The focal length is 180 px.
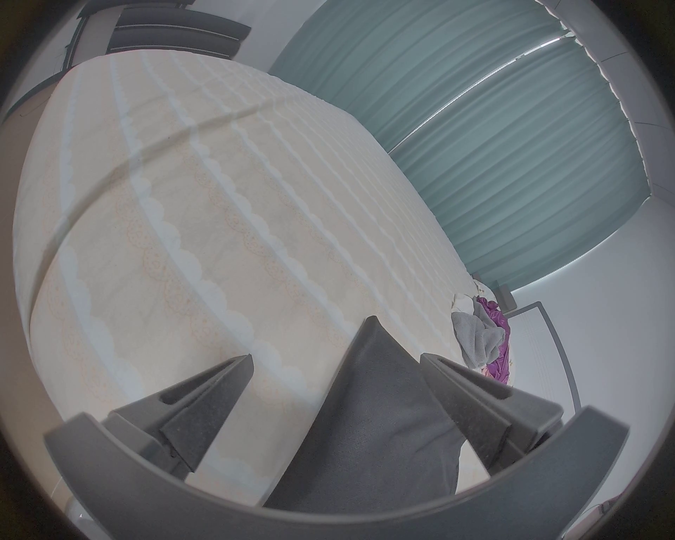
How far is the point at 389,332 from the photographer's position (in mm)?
228

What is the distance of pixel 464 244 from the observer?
1383mm

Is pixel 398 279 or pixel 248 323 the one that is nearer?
pixel 248 323

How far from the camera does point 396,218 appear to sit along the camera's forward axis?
45.6cm

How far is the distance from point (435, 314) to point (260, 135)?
0.465 m

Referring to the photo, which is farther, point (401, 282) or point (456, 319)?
point (456, 319)

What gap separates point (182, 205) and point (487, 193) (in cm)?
172.2

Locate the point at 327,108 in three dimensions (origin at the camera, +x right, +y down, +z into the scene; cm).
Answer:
(-4.4, -71.5, 63.9)

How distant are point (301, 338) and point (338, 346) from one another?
4.0 cm

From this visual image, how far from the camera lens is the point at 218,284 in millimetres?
119

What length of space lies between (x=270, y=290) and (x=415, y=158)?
157.2 centimetres

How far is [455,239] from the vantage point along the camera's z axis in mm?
1406

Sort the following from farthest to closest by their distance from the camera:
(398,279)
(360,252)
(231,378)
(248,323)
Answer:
(398,279) > (360,252) > (248,323) > (231,378)

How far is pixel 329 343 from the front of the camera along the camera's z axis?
0.162 m

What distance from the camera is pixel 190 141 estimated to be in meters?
0.141

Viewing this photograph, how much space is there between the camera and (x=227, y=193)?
154mm

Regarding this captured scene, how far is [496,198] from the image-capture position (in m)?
1.081

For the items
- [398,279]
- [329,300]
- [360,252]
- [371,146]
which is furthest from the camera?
[371,146]

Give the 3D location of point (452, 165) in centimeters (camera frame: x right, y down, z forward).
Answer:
(89.0, -81.1, 113.5)

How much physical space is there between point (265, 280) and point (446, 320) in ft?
1.406

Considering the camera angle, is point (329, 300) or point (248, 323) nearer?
point (248, 323)

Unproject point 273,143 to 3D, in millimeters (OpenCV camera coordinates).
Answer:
(-99, -197, 240)

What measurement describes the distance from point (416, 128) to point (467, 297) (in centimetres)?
135.1
